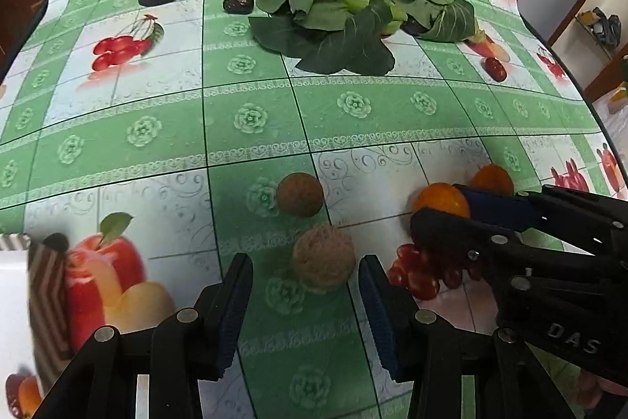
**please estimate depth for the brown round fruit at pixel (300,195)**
13.4 centimetres

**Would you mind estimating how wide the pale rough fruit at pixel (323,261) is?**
2.9 centimetres

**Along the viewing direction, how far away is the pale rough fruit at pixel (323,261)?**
12.0 centimetres

